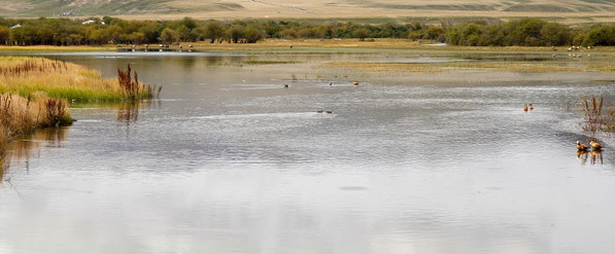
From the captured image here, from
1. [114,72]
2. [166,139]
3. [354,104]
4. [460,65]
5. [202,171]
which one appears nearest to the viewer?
[202,171]

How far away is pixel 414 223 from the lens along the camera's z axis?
16238 mm

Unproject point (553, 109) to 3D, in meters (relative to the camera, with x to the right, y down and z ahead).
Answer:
(9.86, -0.70, 36.97)

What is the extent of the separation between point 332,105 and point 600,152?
1601 centimetres

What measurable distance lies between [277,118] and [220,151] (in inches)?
347

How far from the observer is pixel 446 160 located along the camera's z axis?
23.4 metres

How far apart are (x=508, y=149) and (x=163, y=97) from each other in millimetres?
21179

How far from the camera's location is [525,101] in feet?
135

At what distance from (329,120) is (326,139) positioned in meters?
5.10

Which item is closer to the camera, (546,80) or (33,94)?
(33,94)

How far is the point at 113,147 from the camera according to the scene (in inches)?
1003

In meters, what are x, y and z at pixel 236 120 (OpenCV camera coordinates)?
(-2.53, -0.22, 32.54)

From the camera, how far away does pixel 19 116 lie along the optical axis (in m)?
28.0

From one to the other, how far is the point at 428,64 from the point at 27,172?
56.4 metres

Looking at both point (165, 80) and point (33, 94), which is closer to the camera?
point (33, 94)

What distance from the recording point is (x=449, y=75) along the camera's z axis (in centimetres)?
6042

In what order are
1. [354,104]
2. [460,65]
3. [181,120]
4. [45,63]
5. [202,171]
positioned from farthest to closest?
[460,65] > [45,63] > [354,104] > [181,120] > [202,171]

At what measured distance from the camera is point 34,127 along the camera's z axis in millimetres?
29451

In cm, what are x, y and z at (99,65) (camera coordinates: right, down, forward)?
(-1599, -475, 7000)

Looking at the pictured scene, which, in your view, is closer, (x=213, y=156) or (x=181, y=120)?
(x=213, y=156)

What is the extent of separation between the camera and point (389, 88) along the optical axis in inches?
1911

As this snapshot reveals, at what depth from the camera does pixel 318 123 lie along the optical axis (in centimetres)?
3155

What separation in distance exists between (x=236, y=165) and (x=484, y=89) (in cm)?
2811
